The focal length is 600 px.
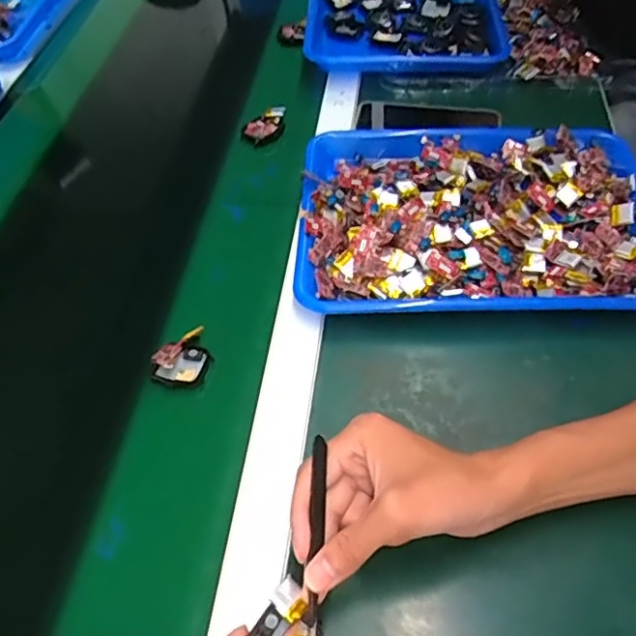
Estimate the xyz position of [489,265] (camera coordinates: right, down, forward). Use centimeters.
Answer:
(15.0, -4.6, 51.0)

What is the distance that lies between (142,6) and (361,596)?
1.653 m

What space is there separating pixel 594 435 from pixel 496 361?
0.134 m

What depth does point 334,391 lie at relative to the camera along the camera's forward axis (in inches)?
18.41

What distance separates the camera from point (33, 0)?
3.054 feet

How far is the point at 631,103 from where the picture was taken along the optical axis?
74.8 cm

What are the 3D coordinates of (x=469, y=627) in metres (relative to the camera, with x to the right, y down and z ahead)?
(0.092, 0.188, 0.348)

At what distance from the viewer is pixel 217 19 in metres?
1.660

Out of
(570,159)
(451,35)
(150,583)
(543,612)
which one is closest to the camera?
(543,612)

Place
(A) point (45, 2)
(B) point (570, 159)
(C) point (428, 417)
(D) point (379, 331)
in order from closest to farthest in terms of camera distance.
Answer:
(C) point (428, 417), (D) point (379, 331), (B) point (570, 159), (A) point (45, 2)

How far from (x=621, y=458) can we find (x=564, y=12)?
0.682 m

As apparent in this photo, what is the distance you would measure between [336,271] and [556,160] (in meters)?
0.265

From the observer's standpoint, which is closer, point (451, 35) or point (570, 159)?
point (570, 159)

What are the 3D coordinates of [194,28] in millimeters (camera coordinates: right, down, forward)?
(-324, -779, 1681)

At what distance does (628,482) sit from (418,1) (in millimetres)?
738

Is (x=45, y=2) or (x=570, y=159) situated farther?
(x=45, y=2)

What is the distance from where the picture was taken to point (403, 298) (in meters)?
0.493

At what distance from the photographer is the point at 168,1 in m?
1.623

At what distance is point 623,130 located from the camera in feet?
2.528

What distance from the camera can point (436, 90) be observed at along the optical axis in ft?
2.376

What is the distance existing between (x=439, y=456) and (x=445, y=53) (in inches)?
21.14

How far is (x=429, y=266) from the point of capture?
49.8cm

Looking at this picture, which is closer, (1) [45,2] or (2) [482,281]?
(2) [482,281]
